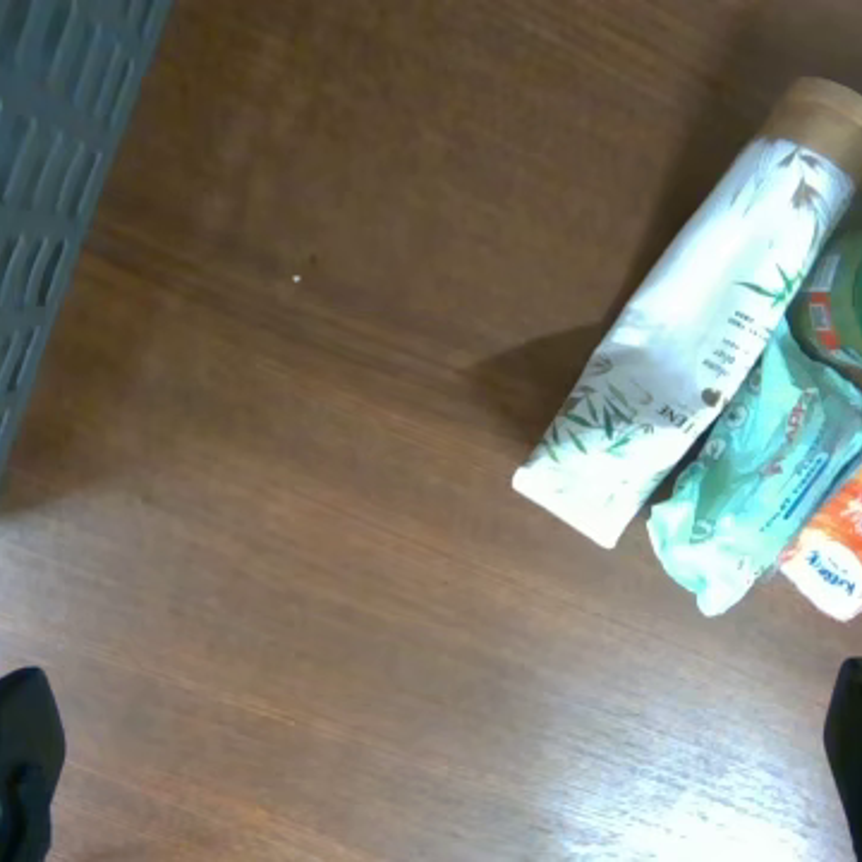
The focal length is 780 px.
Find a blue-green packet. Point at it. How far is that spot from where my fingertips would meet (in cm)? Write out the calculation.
Where the fingertips would meet: pixel (441, 707), depth ≈ 9.5 cm
Blue-green packet: pixel (796, 427), depth ≈ 32.9 cm
Ahead = object depth - fingertip depth = 32.9 - 9.5 = 23.4 cm
Right of the fingertips ≈ 14.8 cm
Down from the fingertips ≈ -3.6 cm
Straight-line distance = √(ahead² + right² + down²) = √(23.4² + 14.8² + (-3.6)²) = 27.9 cm
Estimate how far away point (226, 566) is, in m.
0.373
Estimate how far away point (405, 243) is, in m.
0.353
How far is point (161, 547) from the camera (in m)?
0.370
